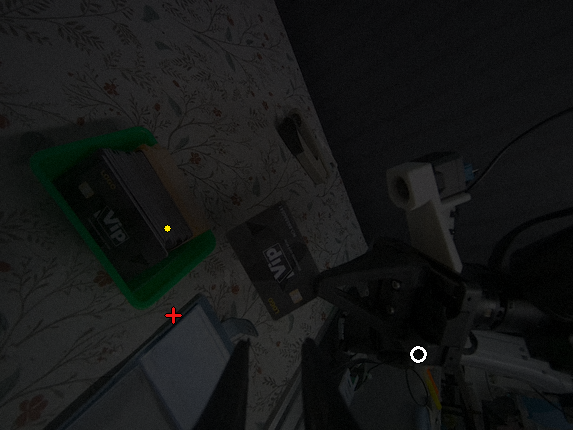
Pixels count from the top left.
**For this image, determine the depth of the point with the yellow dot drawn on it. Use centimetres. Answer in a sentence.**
I'd estimate 20.9 centimetres.

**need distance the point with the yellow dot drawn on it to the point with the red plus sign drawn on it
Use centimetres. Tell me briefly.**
Estimated: 9.2 centimetres.

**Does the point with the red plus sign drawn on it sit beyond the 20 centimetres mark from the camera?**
Yes.

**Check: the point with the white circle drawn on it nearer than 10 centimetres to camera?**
No.

